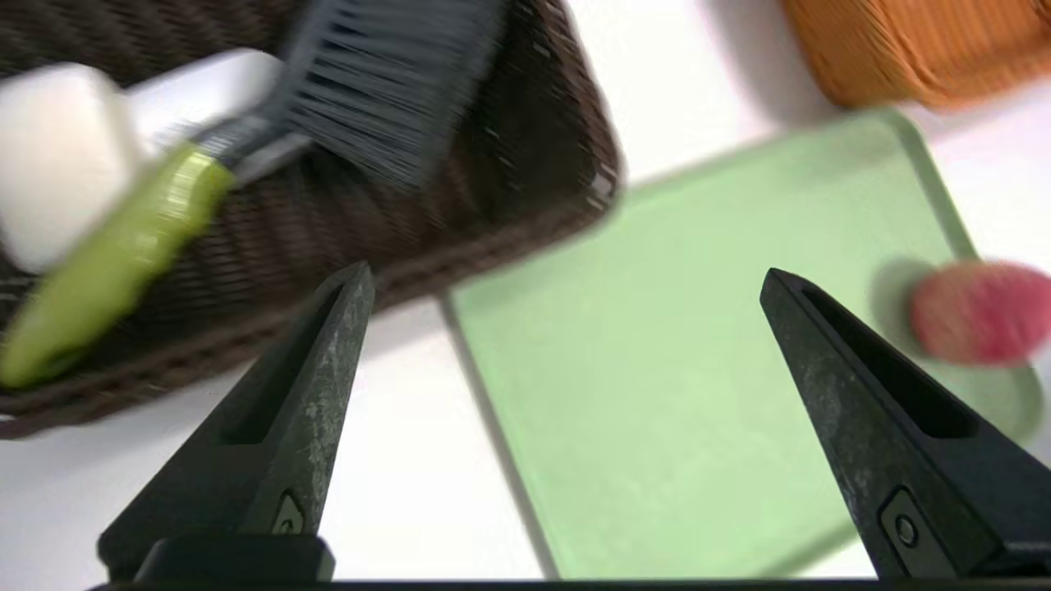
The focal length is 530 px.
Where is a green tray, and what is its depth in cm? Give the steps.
Location: (633, 372)
Edges: (672, 178), (822, 552)
Size in the image = √((822 − 672)² + (552 − 178)²) = 403 px
Real size ≈ 27.0 cm
Distance = focal length × real size / size in the image = 530 × 27.0 / 403 = 35.5 cm
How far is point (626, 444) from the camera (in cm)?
33.4
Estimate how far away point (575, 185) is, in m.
0.253
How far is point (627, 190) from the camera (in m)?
0.362
